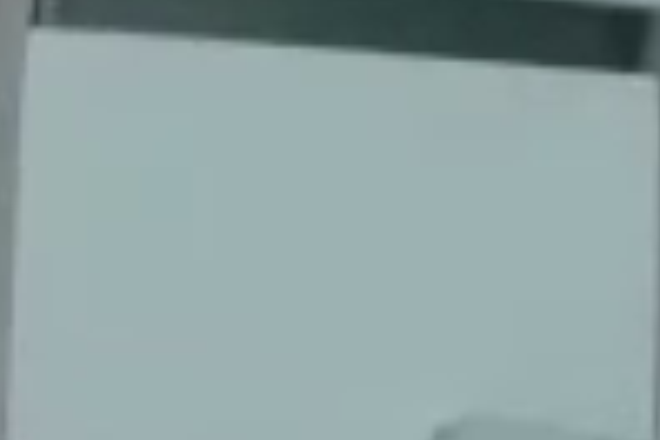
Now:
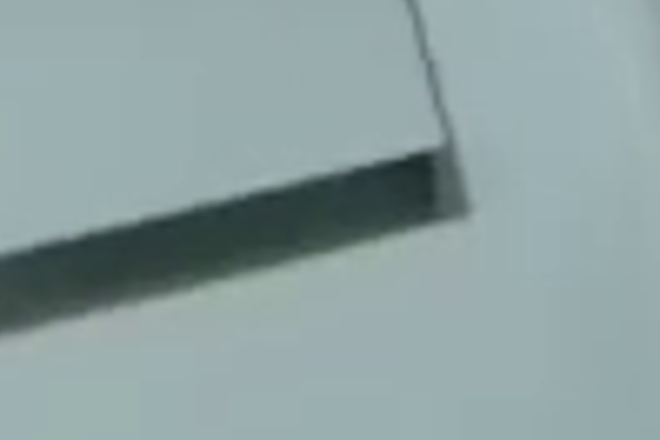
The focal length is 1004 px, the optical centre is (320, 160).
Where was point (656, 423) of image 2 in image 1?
out of view
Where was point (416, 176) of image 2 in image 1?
[630, 30]
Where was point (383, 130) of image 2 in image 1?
out of view
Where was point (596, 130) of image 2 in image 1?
out of view
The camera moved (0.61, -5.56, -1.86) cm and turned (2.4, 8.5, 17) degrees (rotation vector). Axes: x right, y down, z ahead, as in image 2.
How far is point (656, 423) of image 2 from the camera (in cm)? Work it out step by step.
Match in image 1: out of view, so can't triangulate
Estimated depth: about 89.7 cm
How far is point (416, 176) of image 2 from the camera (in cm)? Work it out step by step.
Match in image 1: (630, 30)
Lens distortion: too large to triangulate
Estimated depth: about 36.6 cm
